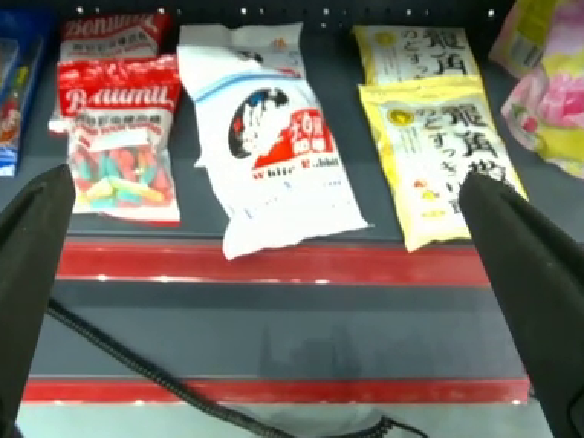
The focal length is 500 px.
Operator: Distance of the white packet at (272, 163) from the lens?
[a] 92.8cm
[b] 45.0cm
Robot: [b] 45.0cm
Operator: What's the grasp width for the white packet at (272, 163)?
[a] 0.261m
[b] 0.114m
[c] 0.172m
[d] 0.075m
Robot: [b] 0.114m
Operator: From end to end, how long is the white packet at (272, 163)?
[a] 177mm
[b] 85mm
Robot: [a] 177mm
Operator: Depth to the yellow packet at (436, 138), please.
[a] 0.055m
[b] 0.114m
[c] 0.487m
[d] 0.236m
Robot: [c] 0.487m
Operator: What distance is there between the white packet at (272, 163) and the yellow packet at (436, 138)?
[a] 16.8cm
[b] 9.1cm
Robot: [a] 16.8cm
